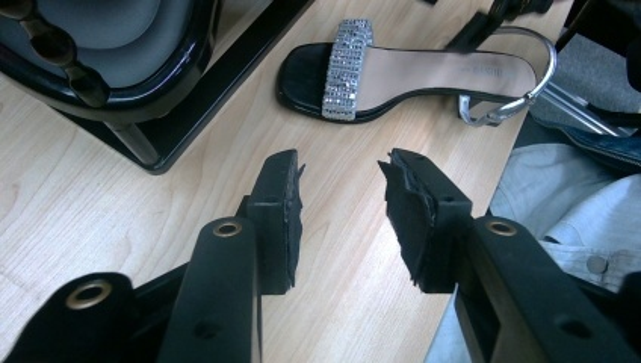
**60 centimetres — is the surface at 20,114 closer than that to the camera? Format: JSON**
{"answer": true}

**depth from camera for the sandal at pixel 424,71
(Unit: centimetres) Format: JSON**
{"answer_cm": 31.4}

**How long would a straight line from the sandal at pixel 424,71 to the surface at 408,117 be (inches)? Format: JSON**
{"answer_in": 1.8}

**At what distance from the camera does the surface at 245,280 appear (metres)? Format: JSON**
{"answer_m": 0.061}

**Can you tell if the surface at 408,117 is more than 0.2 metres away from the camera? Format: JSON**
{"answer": true}

